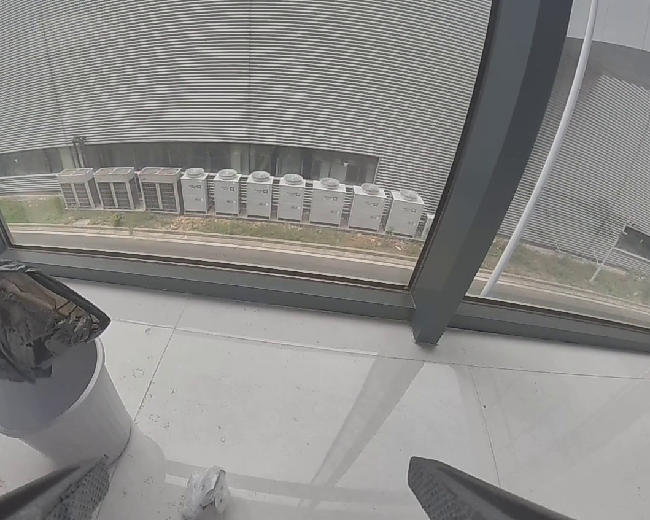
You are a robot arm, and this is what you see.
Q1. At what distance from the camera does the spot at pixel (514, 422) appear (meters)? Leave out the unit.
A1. 0.687

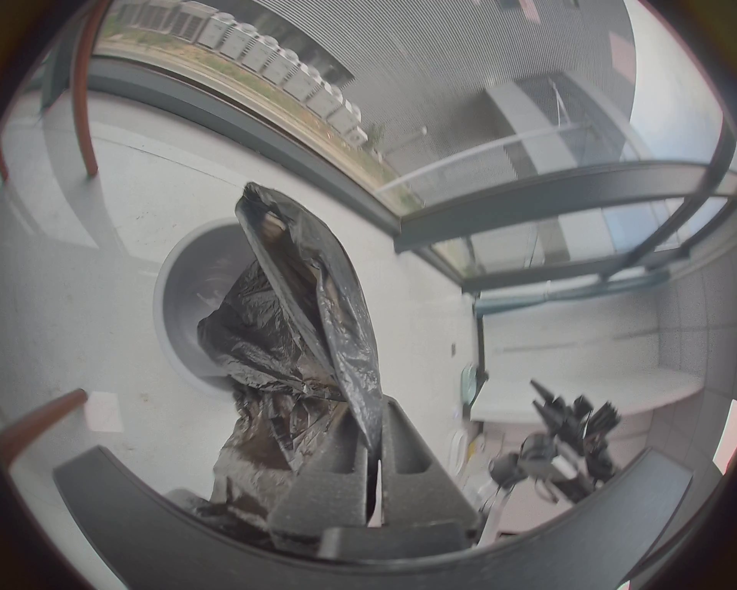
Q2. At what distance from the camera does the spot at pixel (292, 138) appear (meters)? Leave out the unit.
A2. 0.492

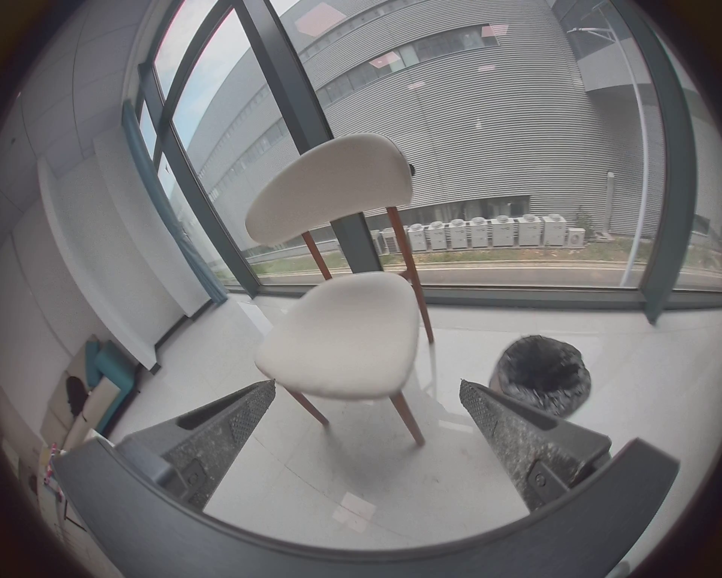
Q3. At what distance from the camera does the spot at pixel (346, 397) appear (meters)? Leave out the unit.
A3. 0.303

